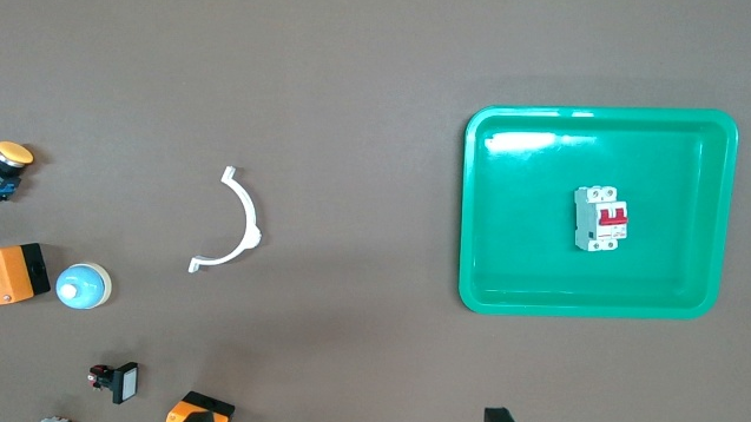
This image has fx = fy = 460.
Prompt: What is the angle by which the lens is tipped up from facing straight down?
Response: 5°

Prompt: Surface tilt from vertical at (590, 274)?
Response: 89°

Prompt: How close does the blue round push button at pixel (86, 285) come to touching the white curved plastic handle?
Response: 5in

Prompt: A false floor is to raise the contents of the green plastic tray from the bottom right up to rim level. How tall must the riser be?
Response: 1in

